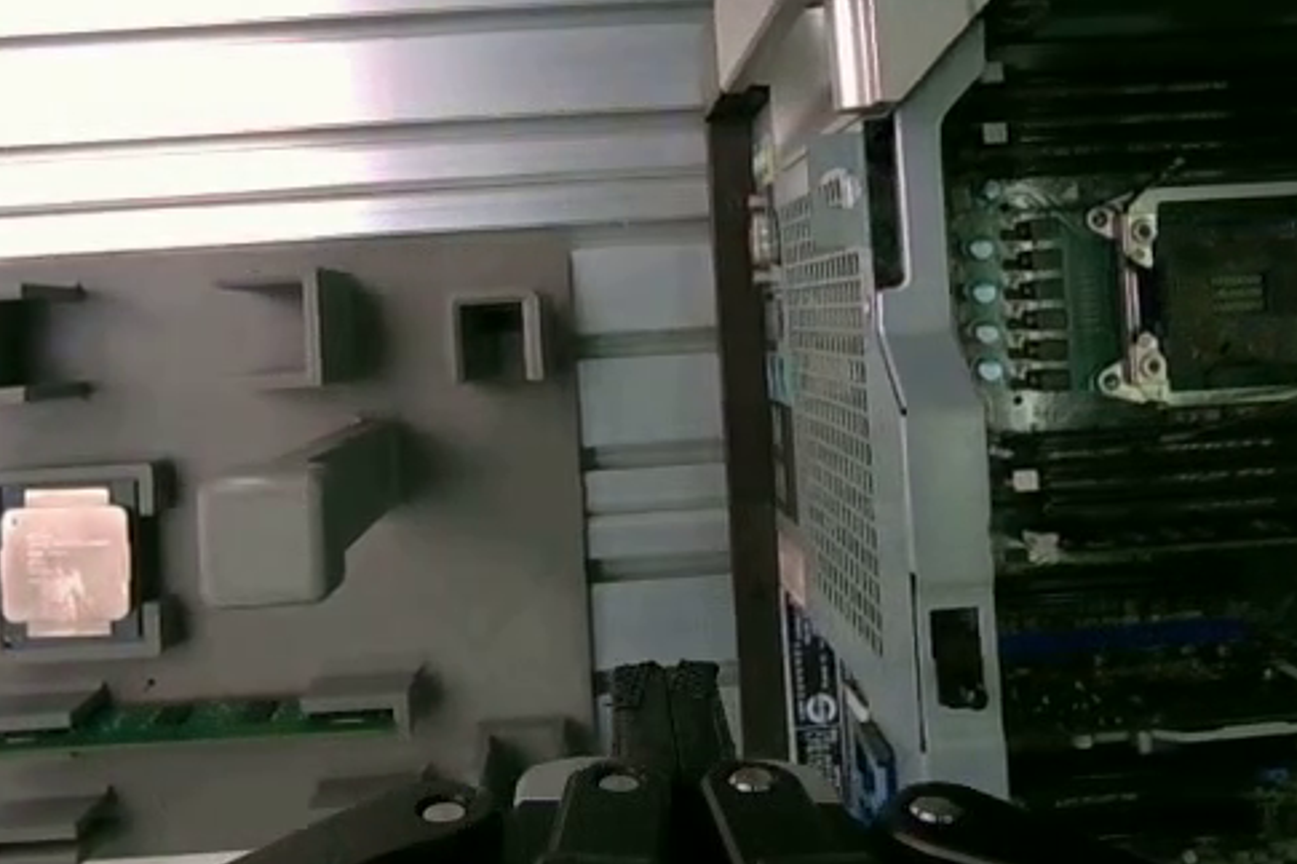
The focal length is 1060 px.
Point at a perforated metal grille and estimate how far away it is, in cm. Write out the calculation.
Position in the image: (824, 284)
Endpoints: (823, 254), (846, 622)
Apparent size = √((846 - 823)² + (622 - 254)²) = 369 px
True size ≈ 9.5 cm
Depth = focal length · true size / apparent size = 1060 · 9.5 / 369 = 27.3 cm
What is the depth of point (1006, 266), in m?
0.36
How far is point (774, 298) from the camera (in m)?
0.34
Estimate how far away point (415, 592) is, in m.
0.37
